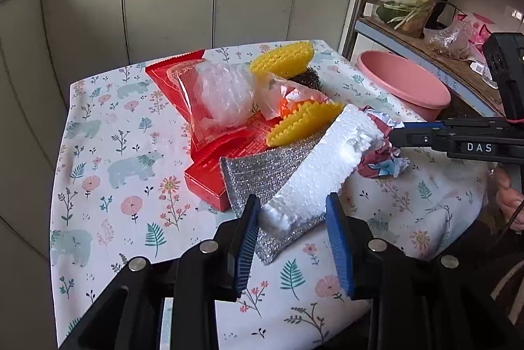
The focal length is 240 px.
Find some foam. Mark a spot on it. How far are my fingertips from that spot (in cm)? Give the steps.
Where the fingertips would meet: at (293, 203), depth ~ 13.1 cm
Foam: at (323, 163), depth ~ 13.6 cm
Forward = object depth - fingertip depth = 13.6 - 13.1 = 0.5 cm
Right of the fingertips ~ 1.7 cm
Down from the fingertips ~ -2.1 cm
Distance = sqrt(forward**2 + right**2 + down**2) = sqrt(0.5**2 + 1.7**2 + (-2.1)**2) = 2.7 cm
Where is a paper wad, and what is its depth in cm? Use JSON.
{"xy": [381, 162], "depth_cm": 22.9}
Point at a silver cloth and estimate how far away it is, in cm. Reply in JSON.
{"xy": [256, 172], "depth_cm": 20.2}
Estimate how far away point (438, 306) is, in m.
0.049
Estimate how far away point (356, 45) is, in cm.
130.2
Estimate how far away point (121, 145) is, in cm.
22.8
